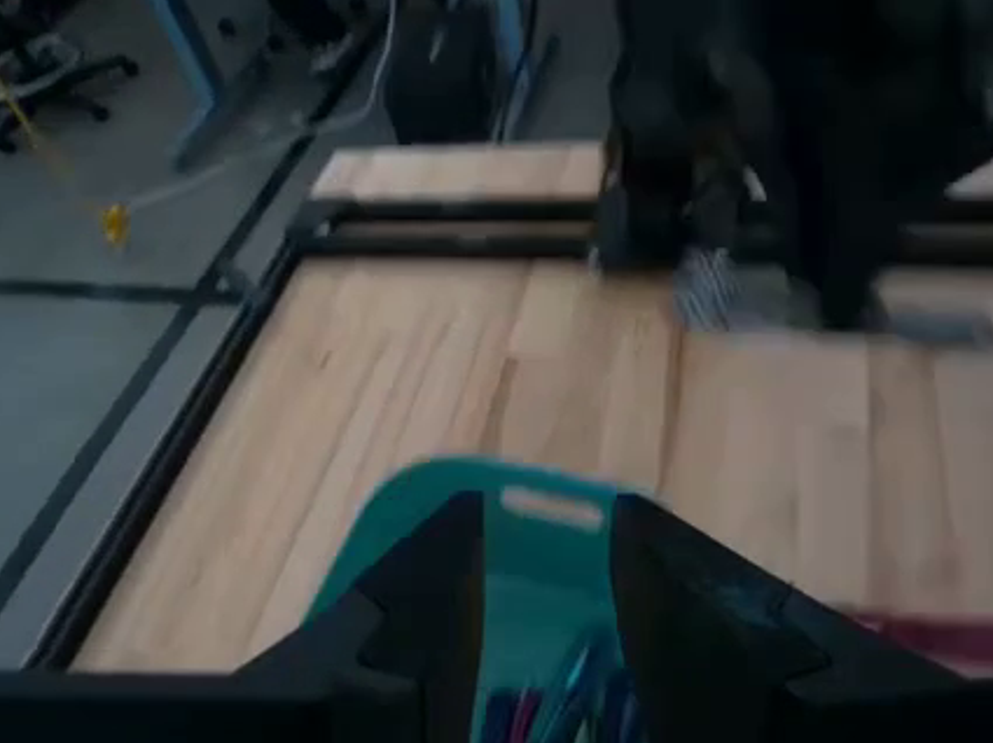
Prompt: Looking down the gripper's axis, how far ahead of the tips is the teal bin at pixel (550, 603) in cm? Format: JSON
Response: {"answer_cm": 32.4}

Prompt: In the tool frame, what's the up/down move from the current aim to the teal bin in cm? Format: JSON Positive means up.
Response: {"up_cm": -23.6}

